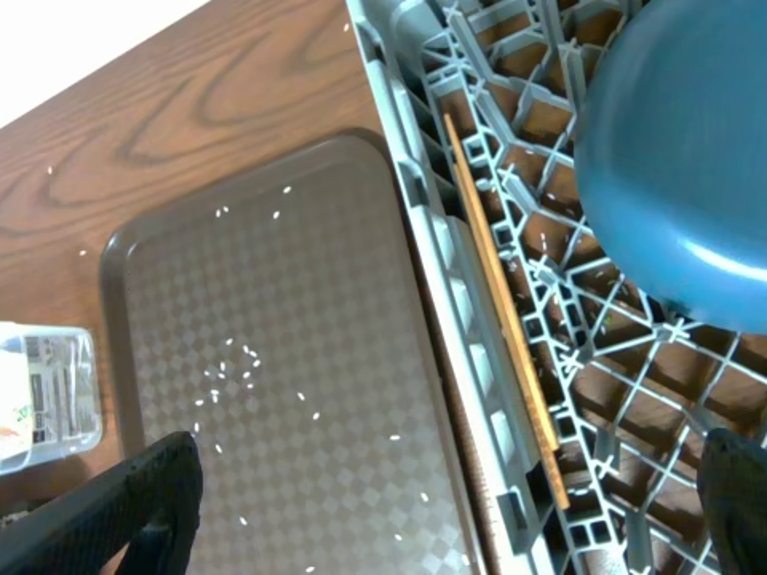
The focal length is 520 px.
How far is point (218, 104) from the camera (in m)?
0.467
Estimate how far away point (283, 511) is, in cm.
40.5
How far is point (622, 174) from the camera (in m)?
0.254
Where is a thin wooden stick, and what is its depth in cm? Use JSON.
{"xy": [467, 189], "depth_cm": 35.7}
